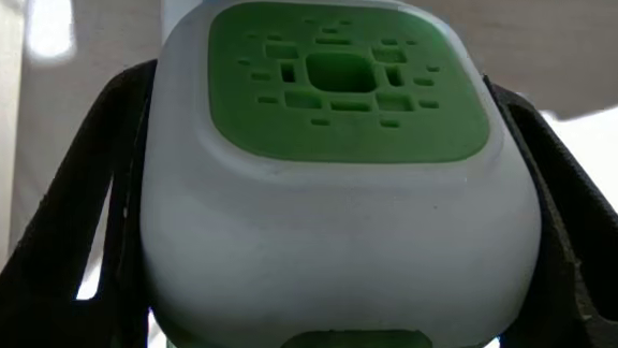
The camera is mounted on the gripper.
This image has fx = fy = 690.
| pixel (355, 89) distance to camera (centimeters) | 9 |
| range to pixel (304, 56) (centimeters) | 9 |
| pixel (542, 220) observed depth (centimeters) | 9 |
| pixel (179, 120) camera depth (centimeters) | 8 |
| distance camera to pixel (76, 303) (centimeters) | 7 |
